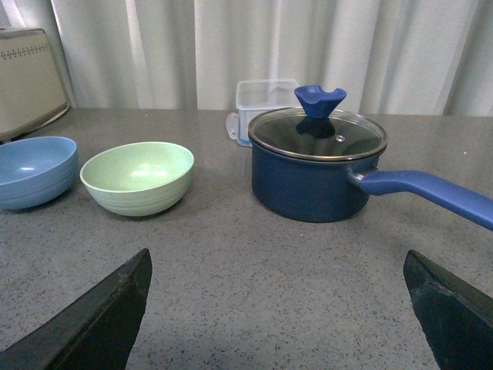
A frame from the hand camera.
Which is the farther of the long blue handle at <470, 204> and the green bowl at <137, 179> from the gripper's fingertips?

the green bowl

Left or right: which way does the blue bowl at <45, 179> travel to reach the long blue handle in this shot?

right

Answer farther or closer: relative to the camera, which way must the long blue handle move to reach the blue bowl at <45, 179>?

farther

